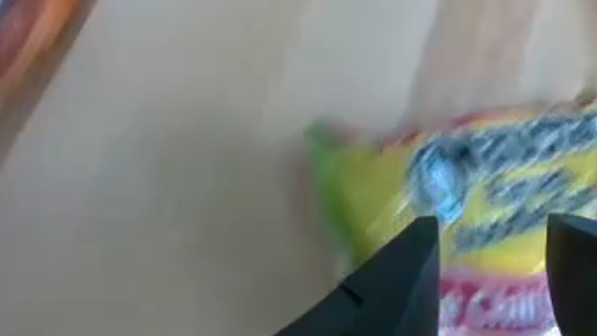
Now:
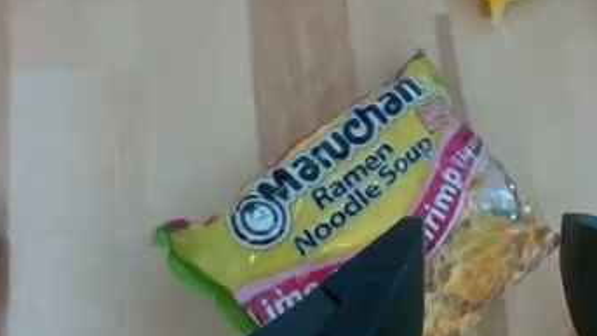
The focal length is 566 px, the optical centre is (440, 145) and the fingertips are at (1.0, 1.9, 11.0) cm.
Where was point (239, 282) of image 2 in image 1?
[383, 230]
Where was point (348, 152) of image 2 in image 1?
[530, 158]
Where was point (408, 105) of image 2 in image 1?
[592, 142]
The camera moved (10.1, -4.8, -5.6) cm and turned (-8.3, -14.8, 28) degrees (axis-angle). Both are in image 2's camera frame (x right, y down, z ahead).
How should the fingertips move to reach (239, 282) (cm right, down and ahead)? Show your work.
Same point in image 1: (383, 230)
Lens distortion: small
Corrected for the turn = (383, 230) rotated by (8.3, 14.8, -28) degrees = (552, 132)
Parallax in x = 552 - 239 = 313 px
Pixels from centre = 552 - 440 = 112 px
Depth = (focal length * move right - pixels from centre * move ahead) / parallax = (566 * 10.1 - 112 * (-5.6)) / 313 = (5716.6 - (-627.2)) / 313 = 6343.8 / 313 = 20.3 cm
Right of the camera = (x - centre x) * depth / focal length = (239 - 440) * 20.3 / 566 = -7.2 cm
Down from the camera = (y - centre y) * depth / focal length = (282 - 145) * 20.3 / 566 = 4.9 cm
Offset = (right, down, depth) - fingertips = (-7.2, 4.9, 20.3) - (1.0, 1.9, 11.0) = (-8.2, 3.0, 9.3) cm
Would closing now pinch that exact spot? no
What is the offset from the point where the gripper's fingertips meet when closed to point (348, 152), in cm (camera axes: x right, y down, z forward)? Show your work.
Same point in image 1: (530, 158)
Lens distortion: small
Corrected for the turn = (530, 158) rotated by (8.3, 14.8, -28) degrees = (661, -9)
Parallax in x = 661 - 348 = 313 px
Pixels from centre = 661 - 440 = 221 px
Depth = (focal length * move right - pixels from centre * move ahead) / parallax = (566 * 10.1 - 221 * (-5.6)) / 313 = (5716.6 - (-1237.6)) / 313 = 6954.2 / 313 = 22.2 cm
Right of the camera = (x - centre x) * depth / focal length = (348 - 440) * 22.2 / 566 = -3.6 cm
Down from the camera = (y - centre y) * depth / focal length = (152 - 145) * 22.2 / 566 = 0.3 cm
Offset = (right, down, depth) - fingertips = (-3.6, 0.3, 22.2) - (1.0, 1.9, 11.0) = (-4.6, -1.6, 11.2) cm
Would closing now pinch that exact spot? no
